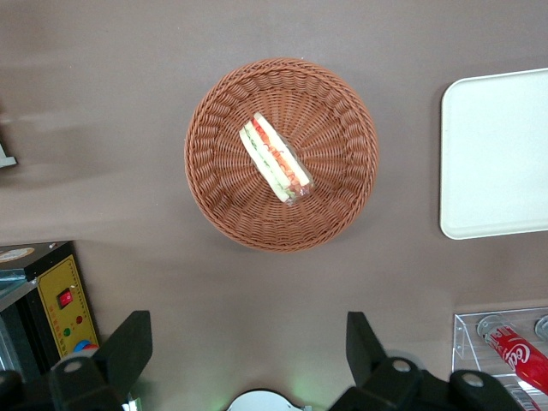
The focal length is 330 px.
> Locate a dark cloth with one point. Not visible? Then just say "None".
None
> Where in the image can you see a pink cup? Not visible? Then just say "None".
None
